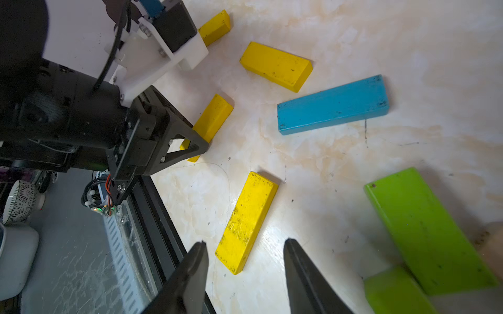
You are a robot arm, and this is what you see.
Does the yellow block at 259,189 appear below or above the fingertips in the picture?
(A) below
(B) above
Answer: B
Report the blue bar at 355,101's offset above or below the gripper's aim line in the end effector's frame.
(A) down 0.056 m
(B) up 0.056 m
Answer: B
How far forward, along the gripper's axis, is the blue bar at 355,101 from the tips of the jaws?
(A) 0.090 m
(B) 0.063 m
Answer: A
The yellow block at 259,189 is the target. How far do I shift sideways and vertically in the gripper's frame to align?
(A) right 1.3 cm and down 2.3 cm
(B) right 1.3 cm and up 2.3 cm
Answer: A
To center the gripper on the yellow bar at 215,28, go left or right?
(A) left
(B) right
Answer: A
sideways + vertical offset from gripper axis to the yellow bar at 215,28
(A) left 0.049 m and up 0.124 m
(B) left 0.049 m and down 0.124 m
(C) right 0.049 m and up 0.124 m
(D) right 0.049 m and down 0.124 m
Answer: A
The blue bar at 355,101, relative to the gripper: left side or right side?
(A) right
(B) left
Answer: A
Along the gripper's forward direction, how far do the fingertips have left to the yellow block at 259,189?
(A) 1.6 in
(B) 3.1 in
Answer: B
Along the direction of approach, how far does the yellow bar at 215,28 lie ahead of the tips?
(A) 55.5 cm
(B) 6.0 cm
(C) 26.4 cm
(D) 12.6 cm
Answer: C
